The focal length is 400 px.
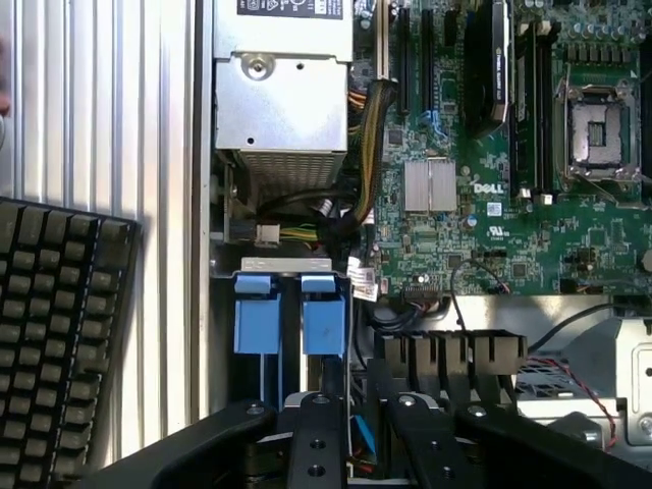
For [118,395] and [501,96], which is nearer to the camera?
[501,96]

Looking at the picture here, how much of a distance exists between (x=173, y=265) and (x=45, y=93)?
0.615ft

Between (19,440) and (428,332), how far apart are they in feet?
1.065

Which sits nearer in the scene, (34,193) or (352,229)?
(352,229)

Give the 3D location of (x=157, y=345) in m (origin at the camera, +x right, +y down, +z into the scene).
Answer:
(-0.148, 0.085, 0.352)

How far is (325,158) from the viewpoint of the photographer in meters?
0.205

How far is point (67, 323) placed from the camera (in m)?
0.309

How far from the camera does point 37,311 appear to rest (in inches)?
12.18

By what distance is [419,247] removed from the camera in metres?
0.344

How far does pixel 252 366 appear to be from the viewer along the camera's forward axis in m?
0.228

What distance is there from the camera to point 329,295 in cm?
20.4

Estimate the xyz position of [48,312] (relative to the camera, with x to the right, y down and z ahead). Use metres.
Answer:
(-0.217, 0.049, 0.311)

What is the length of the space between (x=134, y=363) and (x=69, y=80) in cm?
25.5

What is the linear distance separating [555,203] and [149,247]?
1.154 feet

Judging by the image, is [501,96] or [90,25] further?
[90,25]

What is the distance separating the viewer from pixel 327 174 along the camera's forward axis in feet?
0.798

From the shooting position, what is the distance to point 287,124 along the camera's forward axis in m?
0.191

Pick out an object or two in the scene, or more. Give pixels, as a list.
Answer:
- disk (360, 439)
